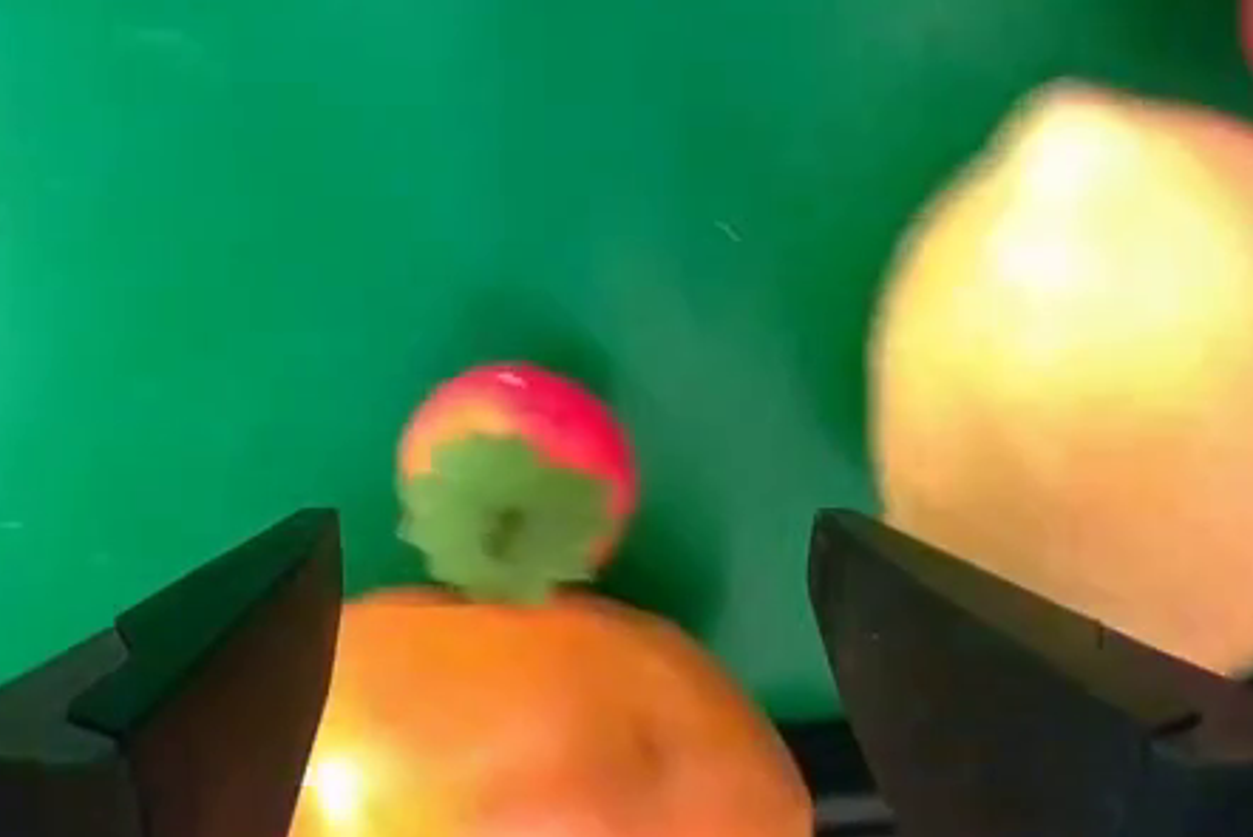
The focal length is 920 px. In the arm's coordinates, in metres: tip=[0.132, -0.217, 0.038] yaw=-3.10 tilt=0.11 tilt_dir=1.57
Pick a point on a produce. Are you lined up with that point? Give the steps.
Produce: at (514, 446)
Where the gripper would land: (581, 495)
Error right in the picture ≈ -0.010 m
Error up in the picture ≈ 0.007 m
Picture right, in the arm's axes = (cos(yaw), sin(yaw)) = (cos(-3.10), sin(-3.10)) = (-0.999, -0.042)
Picture up, in the arm's axes = (-sin(yaw), cos(yaw)) = (0.042, -0.999)
Move = error right × picture right + error up × picture up = -0.010 × (-0.999, -0.042) + 0.007 × (0.042, -0.999) = (0.010, -0.007) m
Goal = tip + move = (0.132, -0.217) + (0.010, -0.007) = (0.142, -0.224) m
Distance to move = √(0.010² + (-0.007)²) = 0.012 m
Lined up (within 0.02 m)? 0.012 < 0.02, so yes
